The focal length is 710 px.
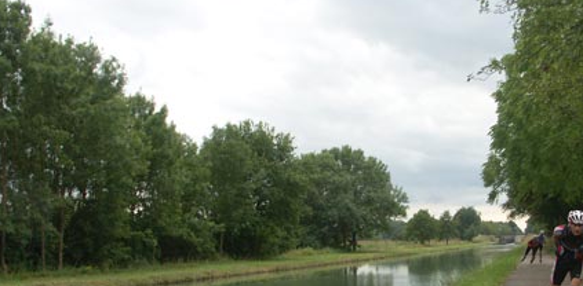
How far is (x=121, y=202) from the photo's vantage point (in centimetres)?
4234

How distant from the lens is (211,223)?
52.4 metres

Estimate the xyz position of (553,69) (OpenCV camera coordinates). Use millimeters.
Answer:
(4435, -1246, 11593)

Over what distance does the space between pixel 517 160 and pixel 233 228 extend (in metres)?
35.6

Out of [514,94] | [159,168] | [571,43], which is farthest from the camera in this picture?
[159,168]

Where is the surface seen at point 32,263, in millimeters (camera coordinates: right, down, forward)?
(-13324, 6218, 37978)

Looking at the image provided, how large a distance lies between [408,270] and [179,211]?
16002 mm

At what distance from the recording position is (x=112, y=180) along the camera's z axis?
40.9m

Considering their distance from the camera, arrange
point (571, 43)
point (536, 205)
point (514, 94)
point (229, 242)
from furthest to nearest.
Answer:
1. point (229, 242)
2. point (536, 205)
3. point (514, 94)
4. point (571, 43)

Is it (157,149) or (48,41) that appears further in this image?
(157,149)

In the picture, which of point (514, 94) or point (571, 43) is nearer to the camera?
point (571, 43)

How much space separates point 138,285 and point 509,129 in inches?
747

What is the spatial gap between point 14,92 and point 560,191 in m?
26.8

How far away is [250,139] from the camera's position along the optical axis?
64949mm

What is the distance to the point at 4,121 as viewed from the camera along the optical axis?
116 feet

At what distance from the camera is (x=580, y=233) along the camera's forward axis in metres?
8.97

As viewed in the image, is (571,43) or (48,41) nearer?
(571,43)

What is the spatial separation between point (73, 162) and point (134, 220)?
7.85 m

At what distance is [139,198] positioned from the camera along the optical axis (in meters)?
47.1

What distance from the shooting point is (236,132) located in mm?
62765

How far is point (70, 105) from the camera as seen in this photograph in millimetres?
38113

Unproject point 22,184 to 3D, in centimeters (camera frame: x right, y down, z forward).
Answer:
(-1355, 211, 3715)

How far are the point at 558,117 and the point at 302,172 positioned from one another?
47343 millimetres
